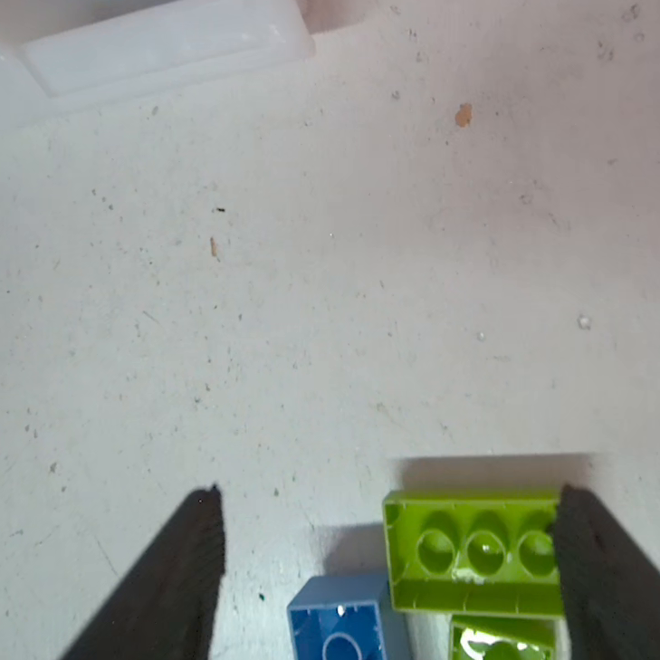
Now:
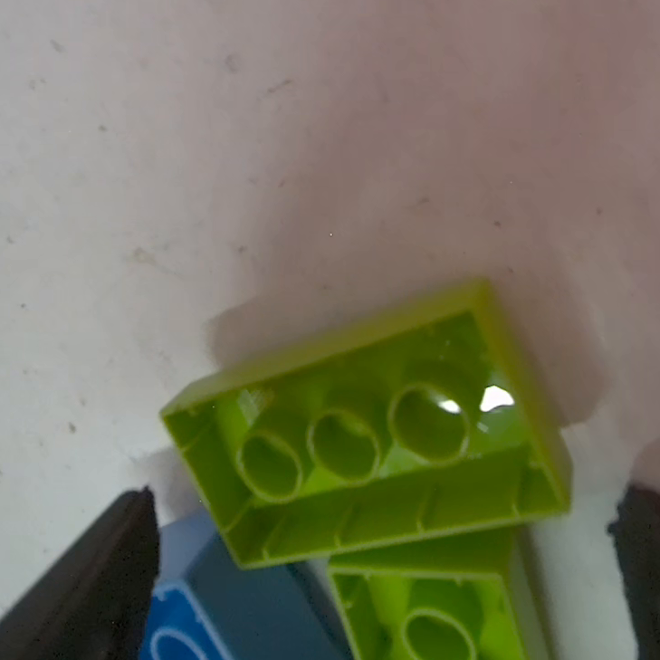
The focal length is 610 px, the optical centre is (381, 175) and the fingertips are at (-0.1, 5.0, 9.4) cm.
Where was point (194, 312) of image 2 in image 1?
[400, 451]
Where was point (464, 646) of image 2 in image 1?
out of view
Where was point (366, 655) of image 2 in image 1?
out of view
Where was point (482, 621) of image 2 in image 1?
out of view
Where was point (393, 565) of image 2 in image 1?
[488, 629]
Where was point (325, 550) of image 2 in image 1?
[452, 610]
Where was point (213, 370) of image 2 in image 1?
[399, 487]
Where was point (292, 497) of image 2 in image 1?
[445, 576]
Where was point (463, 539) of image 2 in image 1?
[536, 623]
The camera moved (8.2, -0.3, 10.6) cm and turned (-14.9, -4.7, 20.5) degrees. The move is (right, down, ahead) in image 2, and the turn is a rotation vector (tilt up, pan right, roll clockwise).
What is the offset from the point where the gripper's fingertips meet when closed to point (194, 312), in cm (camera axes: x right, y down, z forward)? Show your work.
Match in image 1: (400, 451)
Lens distortion: small
Corrected for the turn = (400, 451) rotated by (14.9, 4.7, -20.5) degrees = (509, 251)
Shift in x = 509 - 194 = 315 px
Pixels from centre = 509 - 381 = 128 px
Depth = (focal length · move right - pixels from centre · move ahead) / shift = (610 · 8.2 - 128 · 10.6) / 315 = (5002 - 1356.8) / 315 = 3645.2 / 315 = 11.6 cm
Right of the camera ≈ -3.5 cm
Down from the camera ≈ 2.4 cm
From the fingertips = (right, down, depth) - fingertips = (-3.5, 2.4, 11.6) - (-0.1, 5.0, 9.4) = (-3.4, -2.6, 2.2) cm
Is that point where the fingertips would close? no
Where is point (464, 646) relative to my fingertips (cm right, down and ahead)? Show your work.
Match in image 1: out of view, so can't triangulate
Depth ≈ 10.2 cm
Right of the camera ≈ 1.4 cm
Down from the camera ≈ 7.4 cm
From the fingertips = (right, down, depth) - fingertips = (1.4, 7.4, 10.2) - (-0.1, 5.0, 9.4) = (1.5, 2.4, 0.8) cm
Is that point where the fingertips would close? no
